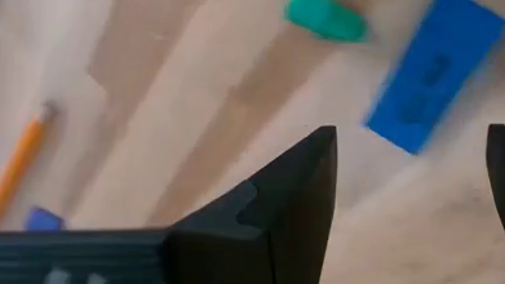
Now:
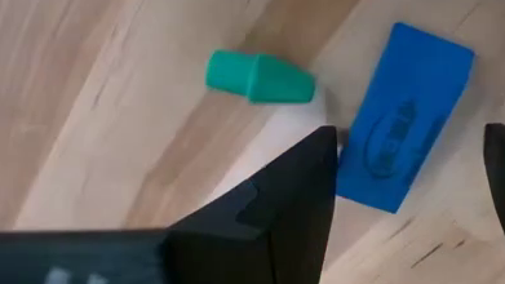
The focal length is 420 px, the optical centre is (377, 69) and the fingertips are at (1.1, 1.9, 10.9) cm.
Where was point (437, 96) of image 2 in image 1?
[468, 52]
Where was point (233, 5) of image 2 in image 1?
out of view
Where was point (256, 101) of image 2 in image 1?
[321, 37]
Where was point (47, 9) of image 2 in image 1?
out of view
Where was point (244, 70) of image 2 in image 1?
[315, 13]
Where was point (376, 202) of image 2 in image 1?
[403, 142]
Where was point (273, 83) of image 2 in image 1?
[335, 24]
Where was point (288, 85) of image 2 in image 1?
[347, 28]
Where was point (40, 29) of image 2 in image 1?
out of view
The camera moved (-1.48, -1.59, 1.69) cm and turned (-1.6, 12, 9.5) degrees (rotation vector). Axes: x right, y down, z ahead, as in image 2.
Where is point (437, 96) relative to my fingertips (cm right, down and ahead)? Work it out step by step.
Same point in image 1: (468, 52)
Lens distortion: small
Without the rotation = (468, 52) rotated by (1.6, -12, -9.5) degrees = (374, 33)
Shift in x = 374 - 437 = -63 px
Pixels from centre = 374 - 377 = -3 px
Depth = (focal length * move right - pixels from centre * move ahead) / shift = (420 * (-1.48) - (-3) * 1.69) / (-63) = (-621.6 - (-5.07)) / (-63) = -616.53 / (-63) = 9.8 cm
Right of the camera = (x - centre x) * depth / focal length = (437 - 377) * 9.8 / 420 = 1.4 cm
Down from the camera = (y - centre y) * depth / focal length = (96 - 69) * 9.8 / 420 = 0.6 cm
Offset = (right, down, depth) - fingertips = (1.4, 0.6, 9.8) - (1.1, 1.9, 10.9) = (0.3, -1.3, -1.1) cm
Would the fingertips close on that exact spot? maybe
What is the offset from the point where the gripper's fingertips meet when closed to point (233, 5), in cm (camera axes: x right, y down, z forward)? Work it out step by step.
Same point in image 1: out of view, so can't triangulate
Depth by eye: about 9.5 cm
Right of the camera = (x - centre x) * depth / focal length = (233 - 377) * 9.5 / 420 = -3.3 cm
Down from the camera = (y - centre y) * depth / focal length = (5 - 69) * 9.5 / 420 = -1.4 cm
Offset = (right, down, depth) - fingertips = (-3.3, -1.4, 9.5) - (1.1, 1.9, 10.9) = (-4.4, -3.3, -1.4) cm
Would the fingertips close on that exact spot? no
